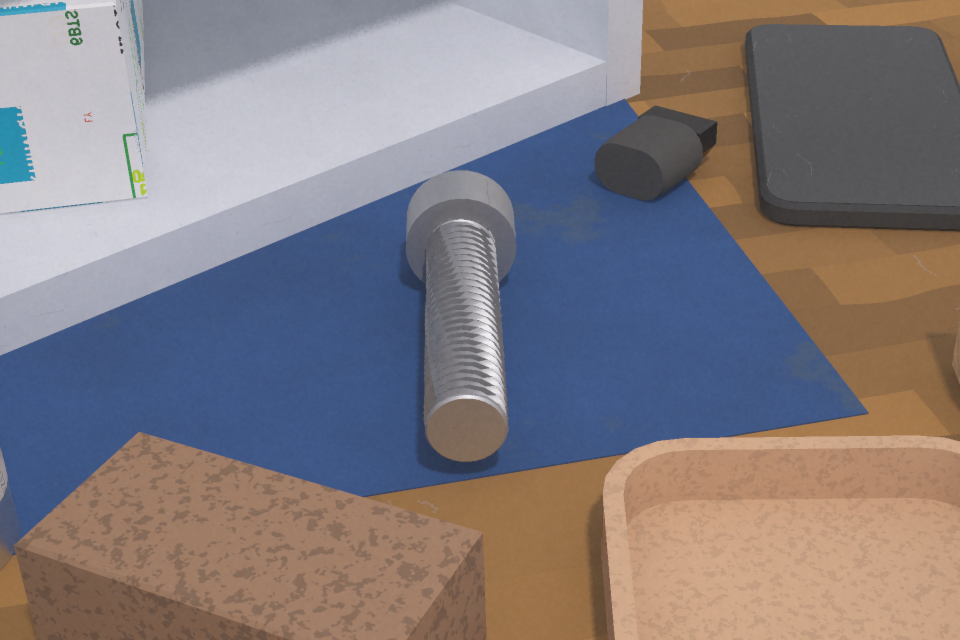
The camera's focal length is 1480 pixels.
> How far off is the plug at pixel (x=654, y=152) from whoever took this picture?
Estimated at 0.457 metres.
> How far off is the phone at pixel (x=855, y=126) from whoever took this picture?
Estimated at 0.490 metres.
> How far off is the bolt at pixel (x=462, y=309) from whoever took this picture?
Estimated at 0.369 metres.
